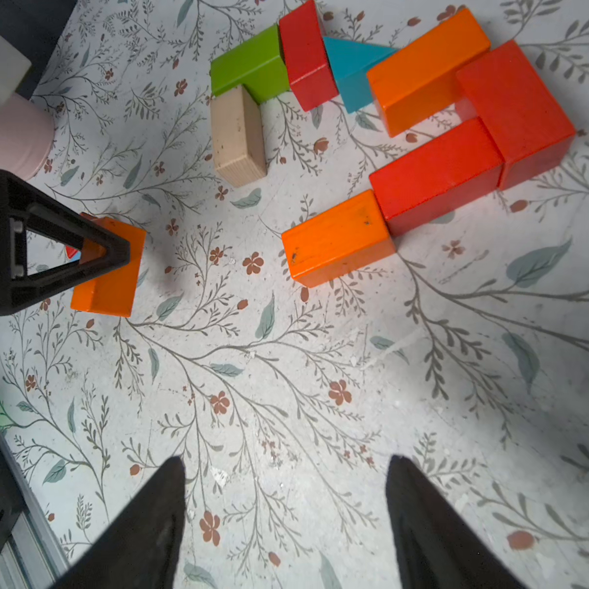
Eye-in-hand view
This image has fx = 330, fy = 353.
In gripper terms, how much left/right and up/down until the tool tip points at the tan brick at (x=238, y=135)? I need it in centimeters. left by 3.9, then up by 7.4
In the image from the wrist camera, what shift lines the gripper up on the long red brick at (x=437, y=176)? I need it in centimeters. right by 7.4, then up by 6.0
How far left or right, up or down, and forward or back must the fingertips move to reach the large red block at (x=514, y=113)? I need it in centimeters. right by 10.8, then up by 8.7, then forward by 11.8
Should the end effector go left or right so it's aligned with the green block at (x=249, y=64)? left
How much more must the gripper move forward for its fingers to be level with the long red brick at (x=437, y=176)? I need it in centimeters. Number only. 11.5
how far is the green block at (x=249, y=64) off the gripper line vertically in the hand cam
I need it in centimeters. up by 11.7
